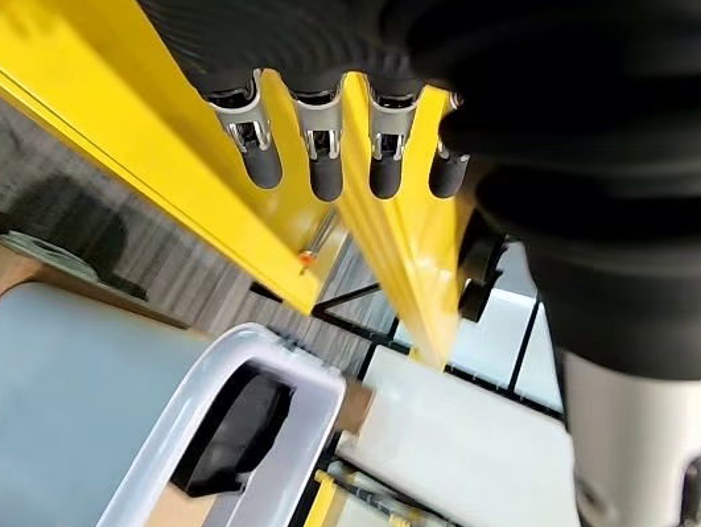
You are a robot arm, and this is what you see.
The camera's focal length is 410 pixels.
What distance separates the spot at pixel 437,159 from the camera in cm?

16.2 centimeters

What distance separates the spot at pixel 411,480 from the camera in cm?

145.3 centimeters

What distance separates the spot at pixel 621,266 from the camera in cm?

5.5 centimeters

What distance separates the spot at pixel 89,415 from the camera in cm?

31.1 centimeters

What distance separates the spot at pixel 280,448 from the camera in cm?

52.5 centimeters

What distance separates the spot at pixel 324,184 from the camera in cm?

17.5 centimeters

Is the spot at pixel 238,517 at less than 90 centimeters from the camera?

yes

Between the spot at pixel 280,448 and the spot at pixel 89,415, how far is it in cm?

26.9 centimeters

